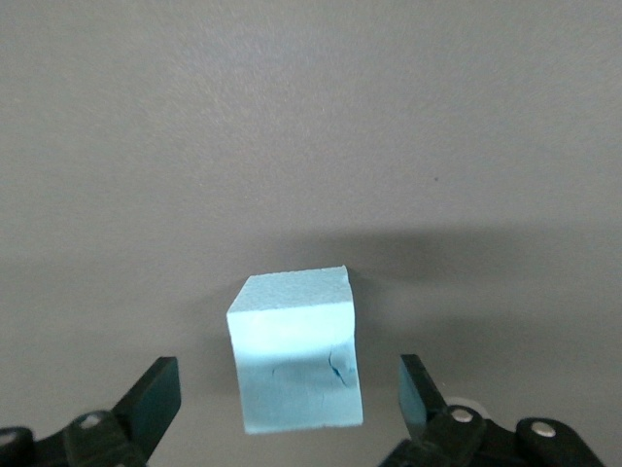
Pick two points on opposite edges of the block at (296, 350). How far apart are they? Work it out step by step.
Actual size ≈ 5.4 cm
Edges: (234, 357), (354, 345)
Size in the image = sqrt((354 - 234)^2 + (357 - 345)^2) = 121 px
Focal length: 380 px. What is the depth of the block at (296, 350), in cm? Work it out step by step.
Depth = focal length * actual size / size in the image = 380 * 5.4 / 121 = 17.0 cm
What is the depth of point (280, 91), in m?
0.204
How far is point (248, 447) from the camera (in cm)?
24.3
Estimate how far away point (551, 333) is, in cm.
22.3
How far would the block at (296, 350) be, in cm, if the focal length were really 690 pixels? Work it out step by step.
Depth = focal length * actual size / size in the image = 690 * 5.4 / 121 = 30.8 cm
